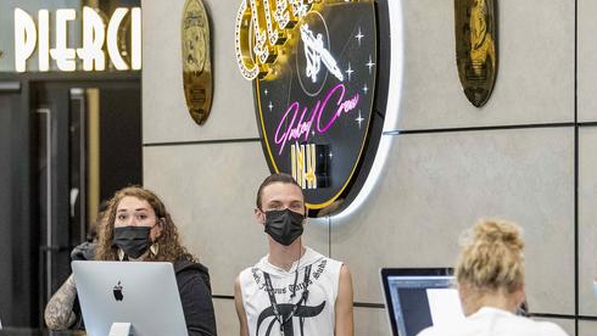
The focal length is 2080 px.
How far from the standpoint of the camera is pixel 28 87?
15.0 metres

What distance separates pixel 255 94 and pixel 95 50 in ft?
15.0

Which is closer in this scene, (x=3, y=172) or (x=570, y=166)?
(x=570, y=166)

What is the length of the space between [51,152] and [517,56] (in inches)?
288

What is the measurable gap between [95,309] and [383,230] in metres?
2.20

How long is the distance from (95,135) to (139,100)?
0.47m

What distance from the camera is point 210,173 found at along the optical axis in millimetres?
10965

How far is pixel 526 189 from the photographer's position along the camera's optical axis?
27.5ft

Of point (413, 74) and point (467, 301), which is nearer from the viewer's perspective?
point (467, 301)

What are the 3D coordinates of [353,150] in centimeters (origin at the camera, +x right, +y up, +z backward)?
(25, 8, -951)

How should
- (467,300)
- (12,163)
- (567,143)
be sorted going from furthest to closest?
(12,163), (567,143), (467,300)

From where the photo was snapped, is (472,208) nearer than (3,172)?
Yes

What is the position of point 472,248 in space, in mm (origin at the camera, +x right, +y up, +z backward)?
(447, -209, -5341)

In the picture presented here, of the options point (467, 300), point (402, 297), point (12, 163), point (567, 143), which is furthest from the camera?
point (12, 163)

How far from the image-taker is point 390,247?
30.6ft

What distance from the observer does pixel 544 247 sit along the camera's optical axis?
8.24 m

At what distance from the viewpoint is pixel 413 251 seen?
30.0ft

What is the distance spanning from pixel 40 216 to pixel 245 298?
686cm

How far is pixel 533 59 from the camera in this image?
8.33m

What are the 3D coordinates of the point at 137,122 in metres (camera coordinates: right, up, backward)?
(-1.19, 0.34, -15.28)

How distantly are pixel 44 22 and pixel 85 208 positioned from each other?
1.45 m

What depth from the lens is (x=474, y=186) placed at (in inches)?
344

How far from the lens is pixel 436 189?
8977mm
